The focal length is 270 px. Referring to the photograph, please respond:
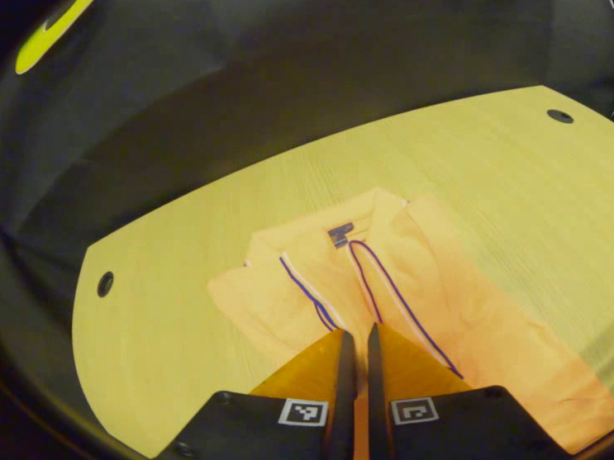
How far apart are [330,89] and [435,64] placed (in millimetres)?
187

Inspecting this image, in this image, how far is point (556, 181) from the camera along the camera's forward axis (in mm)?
207

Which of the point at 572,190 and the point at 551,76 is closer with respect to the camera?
the point at 572,190

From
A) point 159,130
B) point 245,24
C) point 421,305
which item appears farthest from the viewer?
point 159,130

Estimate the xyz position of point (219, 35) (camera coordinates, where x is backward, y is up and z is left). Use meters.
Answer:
(-0.251, 0.288, 0.139)

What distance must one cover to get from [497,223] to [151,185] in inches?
19.83

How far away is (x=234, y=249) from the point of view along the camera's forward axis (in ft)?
0.997

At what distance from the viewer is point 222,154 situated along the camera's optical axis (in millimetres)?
394

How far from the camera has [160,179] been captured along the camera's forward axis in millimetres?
396

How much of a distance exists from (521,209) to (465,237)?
81 millimetres

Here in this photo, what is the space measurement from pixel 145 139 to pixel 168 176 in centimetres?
8.3

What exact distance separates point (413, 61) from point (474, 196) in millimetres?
273

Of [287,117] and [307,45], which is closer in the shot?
[307,45]

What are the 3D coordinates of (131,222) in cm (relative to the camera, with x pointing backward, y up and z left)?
(-43.8, 0.9, 34.9)

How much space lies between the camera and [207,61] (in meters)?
0.282

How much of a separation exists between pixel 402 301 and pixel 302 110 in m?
0.340

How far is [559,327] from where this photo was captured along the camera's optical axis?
121 mm

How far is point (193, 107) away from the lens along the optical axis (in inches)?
13.06

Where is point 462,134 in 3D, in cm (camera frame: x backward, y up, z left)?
(-31.2, 15.9, -22.2)

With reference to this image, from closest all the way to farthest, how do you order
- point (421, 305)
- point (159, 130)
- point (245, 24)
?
point (421, 305), point (245, 24), point (159, 130)

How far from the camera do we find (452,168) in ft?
0.909

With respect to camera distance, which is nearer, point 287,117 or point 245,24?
point 245,24

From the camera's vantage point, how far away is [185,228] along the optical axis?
14.28 inches
